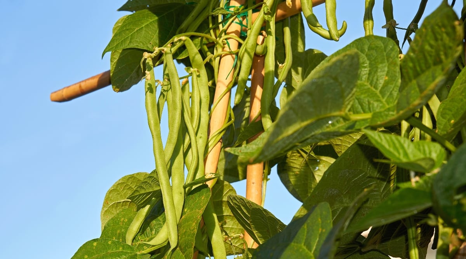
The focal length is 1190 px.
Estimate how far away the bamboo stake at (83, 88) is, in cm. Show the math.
Opposite edges: (50, 99), (110, 76)
Actual size ≈ 8.8 cm
Size in the image = √((110 - 50)² + (99 - 76)²) = 64 px
Depth = focal length · actual size / size in the image = 1190 · 8.8 / 64 = 163.6 cm
